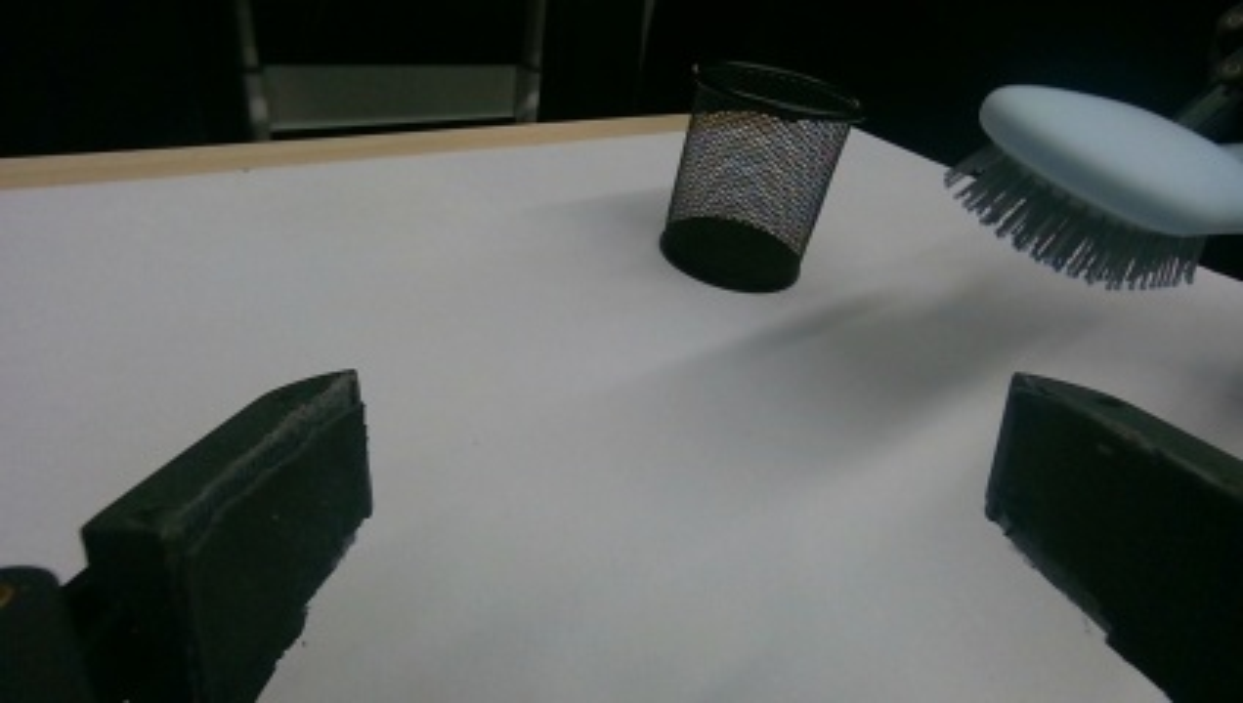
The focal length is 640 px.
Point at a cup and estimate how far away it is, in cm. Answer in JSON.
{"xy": [775, 118], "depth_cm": 29.1}
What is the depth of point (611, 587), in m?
0.183
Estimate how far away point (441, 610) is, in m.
0.168
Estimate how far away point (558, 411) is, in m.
0.241
